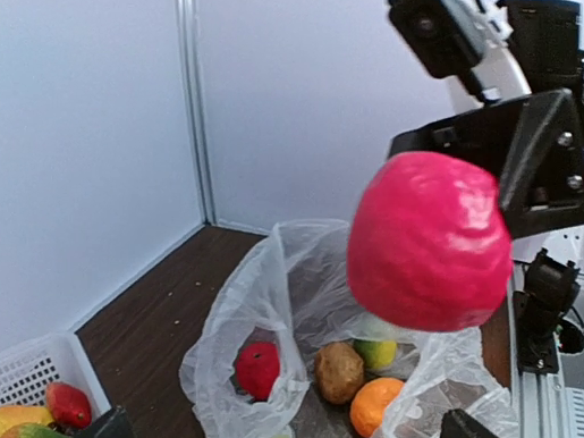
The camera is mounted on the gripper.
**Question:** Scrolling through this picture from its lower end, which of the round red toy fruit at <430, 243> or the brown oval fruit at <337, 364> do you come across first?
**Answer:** The brown oval fruit

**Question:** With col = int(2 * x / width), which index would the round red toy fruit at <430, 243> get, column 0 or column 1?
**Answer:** Column 1

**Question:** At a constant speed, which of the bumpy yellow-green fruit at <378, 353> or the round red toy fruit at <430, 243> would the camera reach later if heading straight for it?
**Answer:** The bumpy yellow-green fruit

